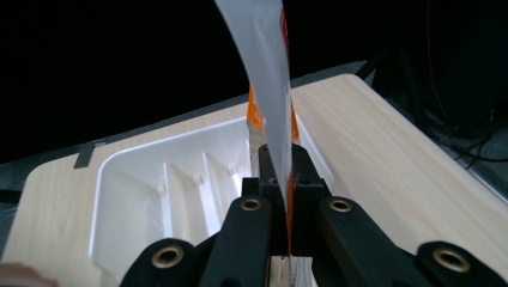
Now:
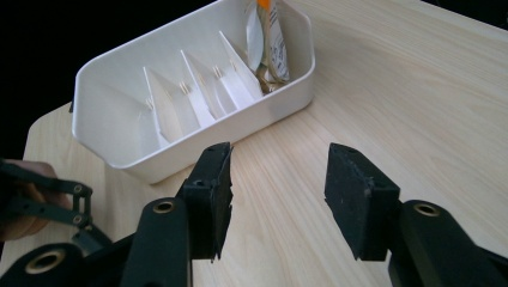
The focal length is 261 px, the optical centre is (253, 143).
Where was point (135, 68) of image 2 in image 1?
[156, 162]
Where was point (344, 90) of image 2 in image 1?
hidden
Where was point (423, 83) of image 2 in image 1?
[421, 237]
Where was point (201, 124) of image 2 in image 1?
[207, 223]
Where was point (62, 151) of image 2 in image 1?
[60, 216]
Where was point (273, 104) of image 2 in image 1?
hidden
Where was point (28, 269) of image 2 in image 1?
on the gripper
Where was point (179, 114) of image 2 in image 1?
[188, 207]
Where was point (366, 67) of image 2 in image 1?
[371, 202]
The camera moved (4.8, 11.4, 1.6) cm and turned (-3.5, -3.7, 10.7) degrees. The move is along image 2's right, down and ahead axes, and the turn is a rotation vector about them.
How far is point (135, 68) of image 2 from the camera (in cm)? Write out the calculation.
Match in image 1: (156, 162)
Lens distortion: small
With the camera's turn undone = (156, 162) rotated by (3.5, 3.7, -10.7) degrees = (179, 162)
Parallax in y = 162 - 68 = 94 px
Pixels from centre = 162 - 143 = 19 px
Depth = (focal length · move down - pixels from centre · move ahead) / parallax = (261 · 11.4 - 19 · 1.6) / 94 = (2975.4 - 30.4) / 94 = 2945 / 94 = 31.3 cm
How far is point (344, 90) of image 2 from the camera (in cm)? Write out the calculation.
Match in image 1: hidden, so can't triangulate
Depth ≈ 29.6 cm
